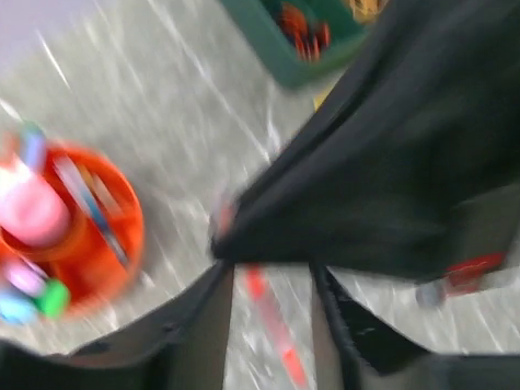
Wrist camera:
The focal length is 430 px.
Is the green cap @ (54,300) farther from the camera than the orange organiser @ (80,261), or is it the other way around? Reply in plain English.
When the green cap @ (54,300) and the orange organiser @ (80,261) are compared by camera distance, the farther is the orange organiser.
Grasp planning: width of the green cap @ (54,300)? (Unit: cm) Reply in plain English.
Edge to edge, the green cap @ (54,300) spans 2.0 cm.
